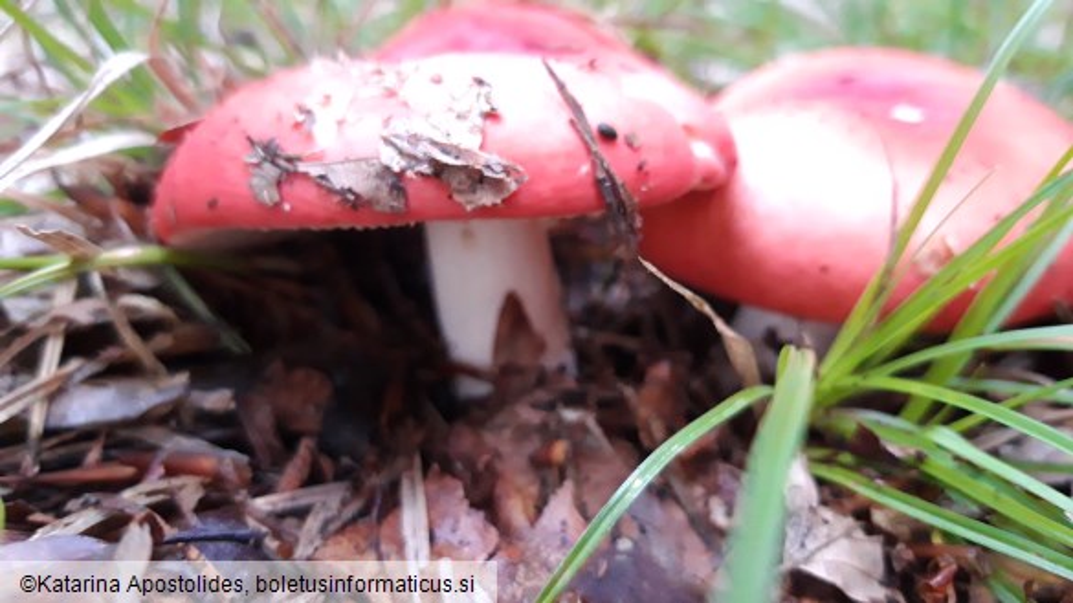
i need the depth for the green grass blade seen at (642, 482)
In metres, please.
0.128
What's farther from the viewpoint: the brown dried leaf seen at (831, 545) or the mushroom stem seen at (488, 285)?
mushroom stem
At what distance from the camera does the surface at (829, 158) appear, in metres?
0.159
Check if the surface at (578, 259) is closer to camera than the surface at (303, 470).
No
